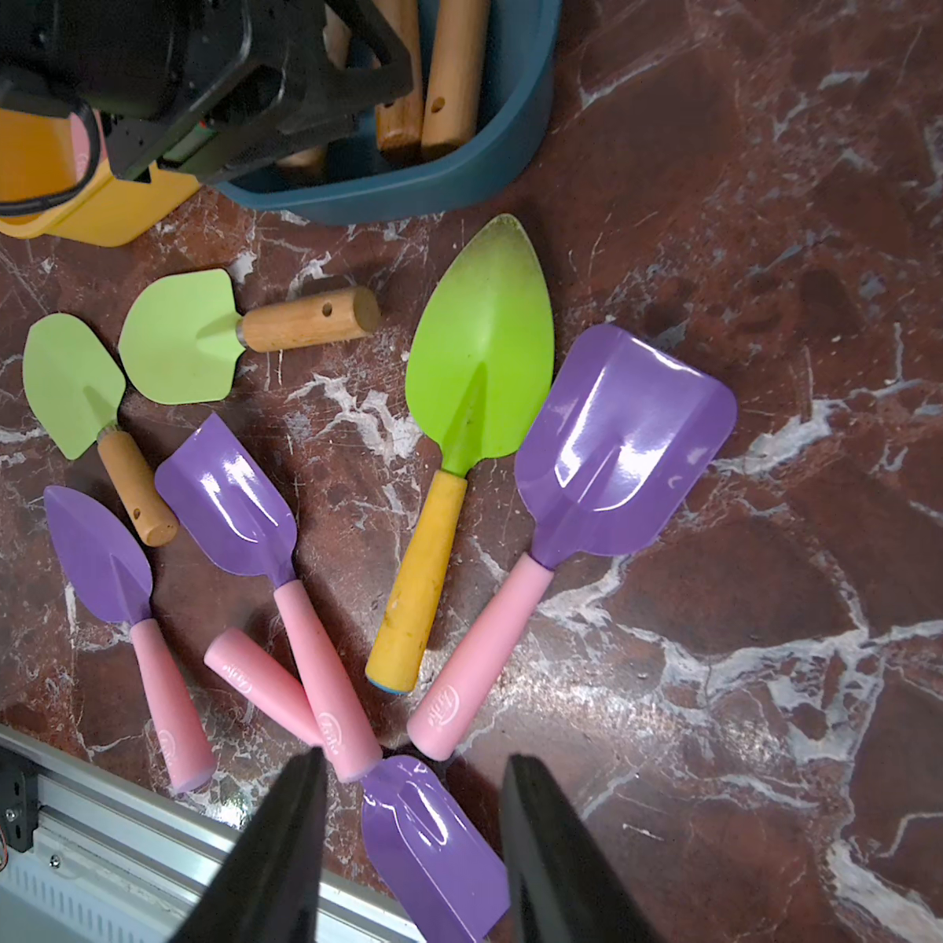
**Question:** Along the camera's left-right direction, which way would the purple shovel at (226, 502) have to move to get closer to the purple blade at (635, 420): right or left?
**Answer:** right

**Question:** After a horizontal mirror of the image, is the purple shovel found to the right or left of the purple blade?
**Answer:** right

